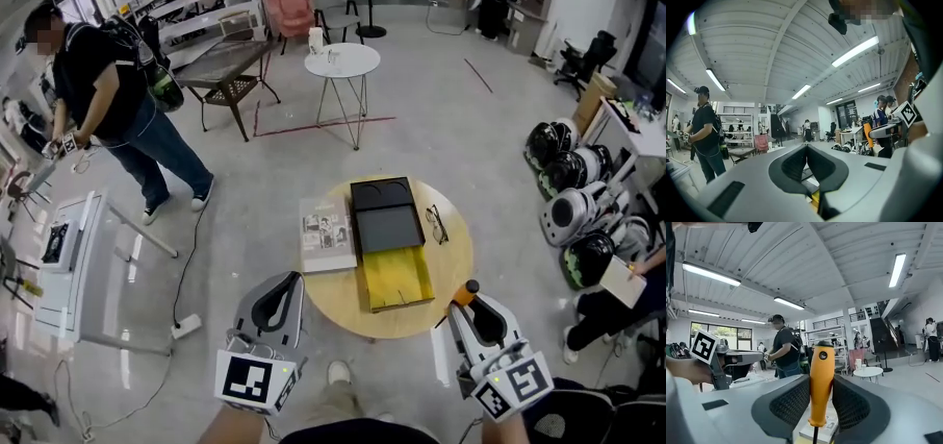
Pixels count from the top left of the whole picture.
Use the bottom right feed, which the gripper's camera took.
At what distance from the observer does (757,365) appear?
233.35 inches

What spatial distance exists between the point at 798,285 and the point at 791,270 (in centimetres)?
62.7

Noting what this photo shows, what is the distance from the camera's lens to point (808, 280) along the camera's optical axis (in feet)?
8.044

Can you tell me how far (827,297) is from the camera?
3.440 metres

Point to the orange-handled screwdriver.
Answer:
(821, 383)

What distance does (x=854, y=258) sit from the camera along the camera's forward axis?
1560 millimetres

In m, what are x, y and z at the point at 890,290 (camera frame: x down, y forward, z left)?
(-1.638, 2.664, -3.238)

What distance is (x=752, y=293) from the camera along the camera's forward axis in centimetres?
290.1

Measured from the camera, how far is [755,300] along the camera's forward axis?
3.341 metres

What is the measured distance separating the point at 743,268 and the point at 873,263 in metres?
2.976

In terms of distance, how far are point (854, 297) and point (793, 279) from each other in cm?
249.8

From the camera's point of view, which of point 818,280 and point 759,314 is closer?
point 818,280

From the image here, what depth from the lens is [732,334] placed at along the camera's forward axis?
5.659 m

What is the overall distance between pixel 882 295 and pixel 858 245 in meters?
2.743

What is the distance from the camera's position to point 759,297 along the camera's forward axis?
10.340ft

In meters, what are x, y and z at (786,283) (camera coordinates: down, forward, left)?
(-1.365, 2.561, 0.549)

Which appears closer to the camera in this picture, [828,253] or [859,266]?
[828,253]

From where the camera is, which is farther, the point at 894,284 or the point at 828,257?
the point at 894,284
